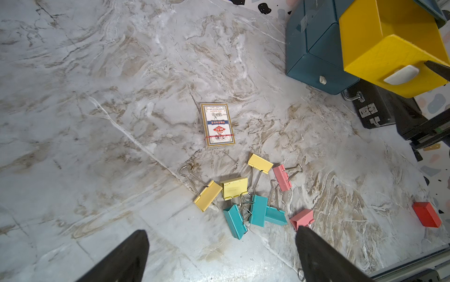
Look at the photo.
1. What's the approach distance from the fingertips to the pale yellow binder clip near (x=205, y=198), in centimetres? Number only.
14.9
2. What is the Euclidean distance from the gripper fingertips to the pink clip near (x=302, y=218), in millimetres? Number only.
294
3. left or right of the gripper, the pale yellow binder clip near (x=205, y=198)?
left
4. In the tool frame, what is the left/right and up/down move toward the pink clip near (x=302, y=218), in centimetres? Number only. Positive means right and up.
(16.4, -18.1)
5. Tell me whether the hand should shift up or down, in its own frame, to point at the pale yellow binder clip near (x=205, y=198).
down
